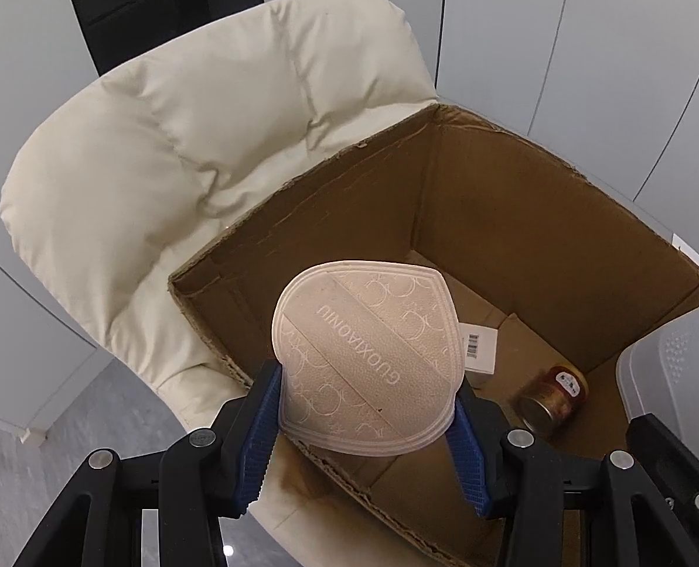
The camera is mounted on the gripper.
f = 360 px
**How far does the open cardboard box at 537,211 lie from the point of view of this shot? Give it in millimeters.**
~294 mm

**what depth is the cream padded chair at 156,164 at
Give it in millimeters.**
~277 mm

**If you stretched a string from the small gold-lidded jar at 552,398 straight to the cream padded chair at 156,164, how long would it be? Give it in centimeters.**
~43.6 cm

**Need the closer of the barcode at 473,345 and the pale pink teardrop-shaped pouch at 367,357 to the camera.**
the pale pink teardrop-shaped pouch

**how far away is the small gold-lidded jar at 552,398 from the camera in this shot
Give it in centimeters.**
~30.6 cm

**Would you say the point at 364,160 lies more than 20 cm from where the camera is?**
yes

